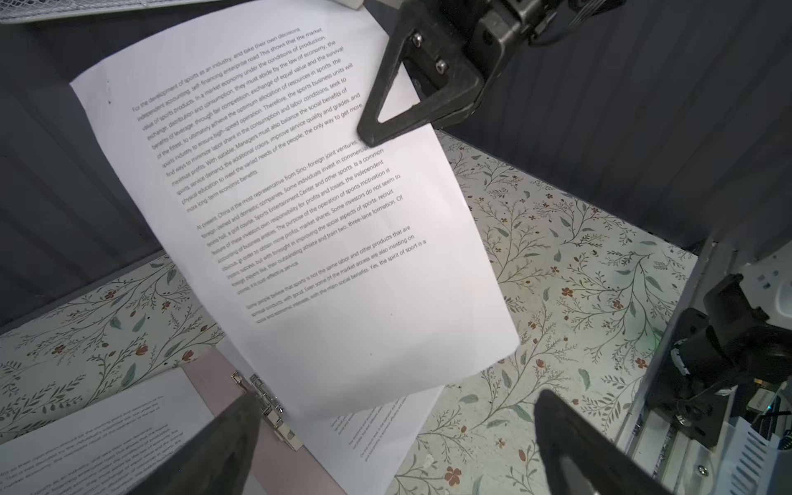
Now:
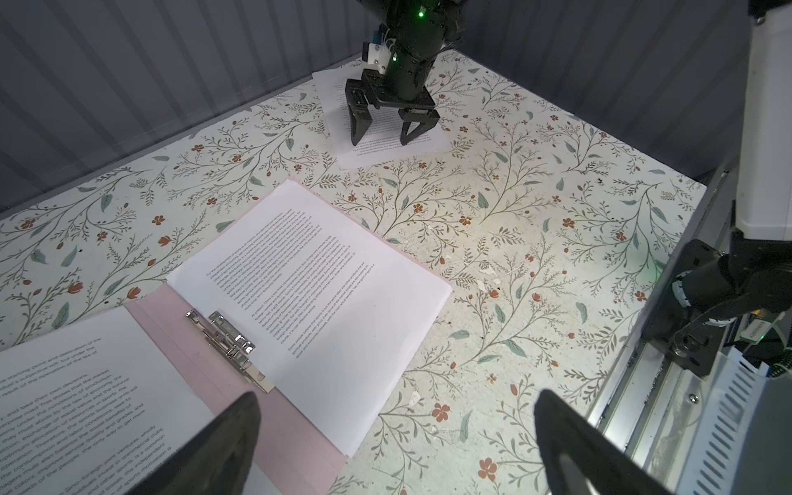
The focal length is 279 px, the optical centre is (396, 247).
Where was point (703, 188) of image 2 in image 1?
[694, 258]
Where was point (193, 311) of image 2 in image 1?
[236, 372]
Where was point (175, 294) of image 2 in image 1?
[221, 357]
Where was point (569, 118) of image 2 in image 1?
[562, 196]
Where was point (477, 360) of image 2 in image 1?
[486, 424]
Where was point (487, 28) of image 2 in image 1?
[486, 123]
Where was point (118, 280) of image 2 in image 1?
[176, 344]
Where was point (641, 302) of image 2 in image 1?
[642, 369]
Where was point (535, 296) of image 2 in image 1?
[538, 362]
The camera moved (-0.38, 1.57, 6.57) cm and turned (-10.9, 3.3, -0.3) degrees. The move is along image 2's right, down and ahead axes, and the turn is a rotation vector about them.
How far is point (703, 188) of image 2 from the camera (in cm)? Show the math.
In image 1: (694, 258)
Lens distortion: small
Corrected for the turn = (694, 258) rotated by (10.9, -3.3, 0.3) degrees = (664, 207)
Parallax in x = 664 − 703 = -39 px
Pixels from centre = 664 − 396 = 268 px
Depth = (focal length × move right − pixels from centre × move ahead) / parallax = (279 × (-0.38) − 268 × 6.57) / (-39) = (-106.02 − 1760.76) / (-39) = -1866.78 / (-39) = 47.9 cm
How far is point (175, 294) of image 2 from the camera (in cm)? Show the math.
In image 1: (221, 357)
Lens distortion: small
Corrected for the turn = (221, 357) rotated by (10.9, -3.3, 0.3) degrees = (208, 301)
Parallax in x = 208 − 175 = 33 px
Pixels from centre = 208 − 396 = -188 px
Depth = (focal length × move right − pixels from centre × move ahead) / parallax = (279 × (-0.38) − (-188) × 6.57) / 33 = (-106.02 − (-1235.16)) / 33 = 1129.14 / 33 = 34.2 cm
